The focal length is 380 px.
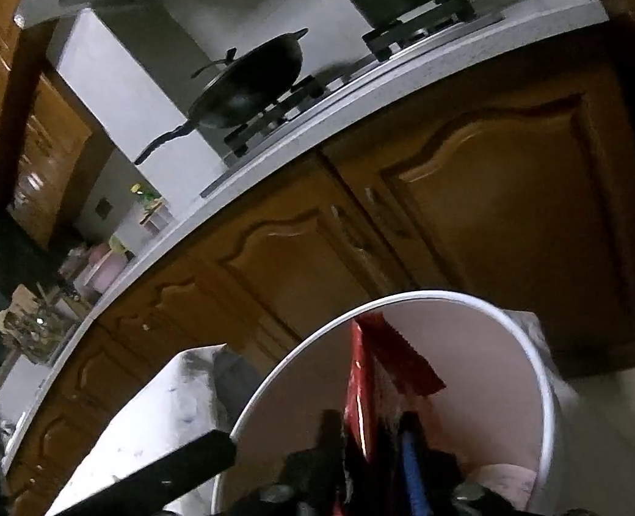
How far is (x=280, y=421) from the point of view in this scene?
24.3 centimetres

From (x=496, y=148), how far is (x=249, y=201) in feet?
1.45

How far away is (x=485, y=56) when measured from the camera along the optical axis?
375 millimetres

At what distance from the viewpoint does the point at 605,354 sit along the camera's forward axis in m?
0.60

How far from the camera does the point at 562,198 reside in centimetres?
46.7

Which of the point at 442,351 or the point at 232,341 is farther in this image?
the point at 232,341

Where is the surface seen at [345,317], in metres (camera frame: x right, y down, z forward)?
(0.019, 0.040, 0.251)

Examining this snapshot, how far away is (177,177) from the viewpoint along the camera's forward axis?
1160mm

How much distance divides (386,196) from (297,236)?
200mm

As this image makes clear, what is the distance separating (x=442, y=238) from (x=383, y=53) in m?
0.37

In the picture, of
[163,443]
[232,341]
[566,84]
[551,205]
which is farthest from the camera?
[232,341]

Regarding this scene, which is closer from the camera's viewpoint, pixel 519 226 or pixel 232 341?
pixel 519 226

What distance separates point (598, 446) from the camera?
24.2cm

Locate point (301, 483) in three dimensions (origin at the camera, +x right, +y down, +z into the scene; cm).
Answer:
(-0.5, 5.7, 8.4)

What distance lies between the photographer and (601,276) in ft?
1.68

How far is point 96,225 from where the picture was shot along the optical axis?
195.7 cm

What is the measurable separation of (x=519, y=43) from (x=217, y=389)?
566mm

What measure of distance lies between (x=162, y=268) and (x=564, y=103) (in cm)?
97.2

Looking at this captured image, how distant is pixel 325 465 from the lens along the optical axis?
0.301 feet

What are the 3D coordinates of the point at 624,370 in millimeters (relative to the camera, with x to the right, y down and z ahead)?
(694, 227, 613)

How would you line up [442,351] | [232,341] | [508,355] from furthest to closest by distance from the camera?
[232,341], [442,351], [508,355]

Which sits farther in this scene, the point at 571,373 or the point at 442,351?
the point at 571,373

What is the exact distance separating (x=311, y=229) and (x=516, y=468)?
528mm
